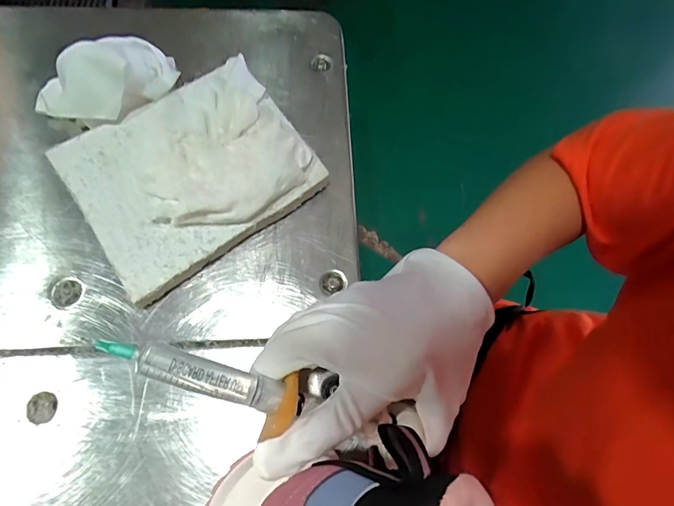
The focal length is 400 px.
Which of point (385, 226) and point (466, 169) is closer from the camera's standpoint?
point (466, 169)

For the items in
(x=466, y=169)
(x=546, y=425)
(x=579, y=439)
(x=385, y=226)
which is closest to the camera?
(x=579, y=439)

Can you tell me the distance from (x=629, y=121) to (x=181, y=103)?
0.329 meters

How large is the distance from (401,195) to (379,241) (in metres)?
0.196

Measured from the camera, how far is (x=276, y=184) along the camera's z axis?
10.98 inches

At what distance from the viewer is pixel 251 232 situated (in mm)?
285

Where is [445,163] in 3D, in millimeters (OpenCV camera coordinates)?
(227, -186, 844)

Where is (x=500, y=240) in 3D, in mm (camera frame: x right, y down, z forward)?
(113, -8, 278)

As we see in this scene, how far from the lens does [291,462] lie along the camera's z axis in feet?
0.612

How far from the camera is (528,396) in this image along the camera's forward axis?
31.6 centimetres

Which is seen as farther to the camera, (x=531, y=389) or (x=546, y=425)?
(x=531, y=389)

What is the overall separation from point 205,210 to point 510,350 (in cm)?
29.6

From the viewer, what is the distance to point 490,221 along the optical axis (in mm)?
286

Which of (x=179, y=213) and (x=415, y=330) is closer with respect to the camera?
(x=415, y=330)

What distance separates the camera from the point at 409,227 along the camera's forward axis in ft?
3.515

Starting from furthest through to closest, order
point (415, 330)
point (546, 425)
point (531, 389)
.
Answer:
1. point (531, 389)
2. point (546, 425)
3. point (415, 330)

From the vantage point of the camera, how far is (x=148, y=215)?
10.97 inches

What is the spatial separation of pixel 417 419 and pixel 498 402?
15.1cm

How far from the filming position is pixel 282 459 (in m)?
0.186

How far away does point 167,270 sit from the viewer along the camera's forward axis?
0.870 feet

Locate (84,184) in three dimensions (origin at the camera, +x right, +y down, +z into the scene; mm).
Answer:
(-176, -48, 282)

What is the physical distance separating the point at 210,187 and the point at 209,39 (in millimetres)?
156

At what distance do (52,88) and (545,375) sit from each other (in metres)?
0.433
